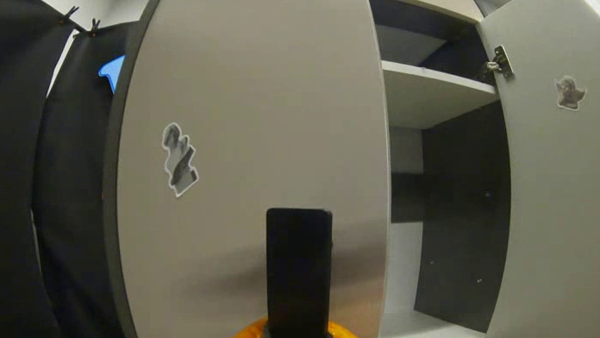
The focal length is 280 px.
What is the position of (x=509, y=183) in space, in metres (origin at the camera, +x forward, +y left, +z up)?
(0.302, -0.290, -0.012)

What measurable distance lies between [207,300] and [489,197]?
409mm

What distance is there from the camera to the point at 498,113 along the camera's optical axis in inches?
12.73

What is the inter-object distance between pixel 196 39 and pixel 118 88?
0.10 m

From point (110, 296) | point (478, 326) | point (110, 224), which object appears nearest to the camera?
point (110, 224)

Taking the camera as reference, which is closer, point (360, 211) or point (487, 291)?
point (360, 211)

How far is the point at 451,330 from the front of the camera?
13.56 inches

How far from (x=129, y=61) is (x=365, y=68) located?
242mm

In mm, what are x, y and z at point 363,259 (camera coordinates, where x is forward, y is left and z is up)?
(211, -53, -84)

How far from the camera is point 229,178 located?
0.734 ft

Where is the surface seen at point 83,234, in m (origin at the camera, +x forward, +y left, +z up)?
(0.557, 0.589, -0.177)

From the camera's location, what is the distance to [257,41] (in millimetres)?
246

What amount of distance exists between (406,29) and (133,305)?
58.3 centimetres

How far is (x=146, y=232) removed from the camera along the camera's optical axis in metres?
0.21

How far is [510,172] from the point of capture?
301 mm

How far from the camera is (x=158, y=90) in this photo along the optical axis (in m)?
0.23

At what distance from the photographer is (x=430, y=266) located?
502 mm

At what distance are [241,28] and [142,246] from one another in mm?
260

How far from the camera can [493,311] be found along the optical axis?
0.28 m

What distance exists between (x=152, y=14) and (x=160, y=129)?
0.600 ft

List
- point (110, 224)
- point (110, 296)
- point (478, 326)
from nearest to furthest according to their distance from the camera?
point (110, 224) → point (478, 326) → point (110, 296)

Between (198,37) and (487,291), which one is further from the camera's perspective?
(487,291)

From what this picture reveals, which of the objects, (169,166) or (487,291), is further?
(487,291)
